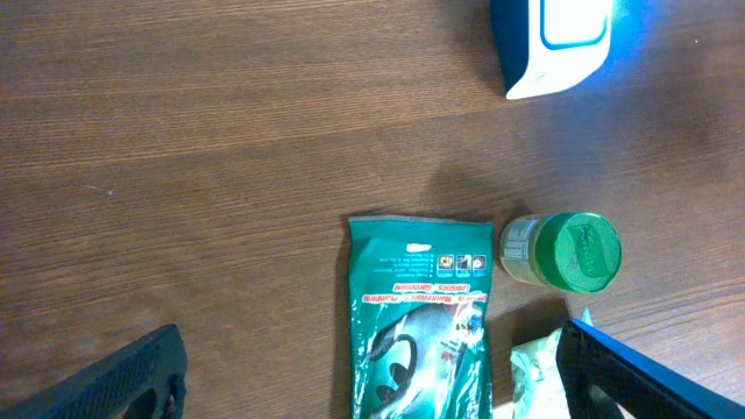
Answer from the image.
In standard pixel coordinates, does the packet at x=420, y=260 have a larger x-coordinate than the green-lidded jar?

no

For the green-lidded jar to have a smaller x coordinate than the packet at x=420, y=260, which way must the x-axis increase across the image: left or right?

left

